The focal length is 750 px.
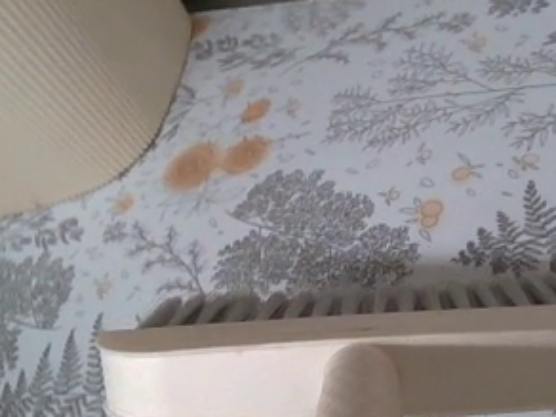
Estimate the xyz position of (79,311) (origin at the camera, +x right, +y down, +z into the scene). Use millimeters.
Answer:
(-119, 62, 452)

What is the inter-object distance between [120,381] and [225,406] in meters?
0.031

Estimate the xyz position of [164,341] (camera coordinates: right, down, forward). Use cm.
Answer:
(-3.1, 3.7, 20.7)

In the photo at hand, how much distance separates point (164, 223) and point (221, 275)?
71 mm

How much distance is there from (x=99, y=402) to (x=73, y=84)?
19.6 cm

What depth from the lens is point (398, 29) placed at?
0.468 meters

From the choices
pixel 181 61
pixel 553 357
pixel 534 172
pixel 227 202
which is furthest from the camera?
pixel 181 61

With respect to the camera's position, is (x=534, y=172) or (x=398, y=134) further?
(x=398, y=134)

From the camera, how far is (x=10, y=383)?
1.451ft

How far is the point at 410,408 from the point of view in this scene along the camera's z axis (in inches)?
7.62

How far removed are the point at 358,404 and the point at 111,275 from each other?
33.7 cm

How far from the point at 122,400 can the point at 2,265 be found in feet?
1.136

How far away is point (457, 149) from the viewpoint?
1.253 feet

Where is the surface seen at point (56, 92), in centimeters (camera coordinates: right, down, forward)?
(-13.4, -7.0, 46.6)

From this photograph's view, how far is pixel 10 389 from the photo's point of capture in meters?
0.439

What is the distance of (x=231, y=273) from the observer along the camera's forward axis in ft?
1.339

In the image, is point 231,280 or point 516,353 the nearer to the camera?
point 516,353

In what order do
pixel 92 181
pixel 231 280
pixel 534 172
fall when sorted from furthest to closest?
1. pixel 92 181
2. pixel 231 280
3. pixel 534 172

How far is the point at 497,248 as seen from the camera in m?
0.333

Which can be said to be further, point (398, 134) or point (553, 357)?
point (398, 134)

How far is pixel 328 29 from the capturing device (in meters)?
0.506

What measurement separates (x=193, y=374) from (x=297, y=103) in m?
0.296

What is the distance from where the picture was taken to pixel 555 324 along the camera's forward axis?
191 mm
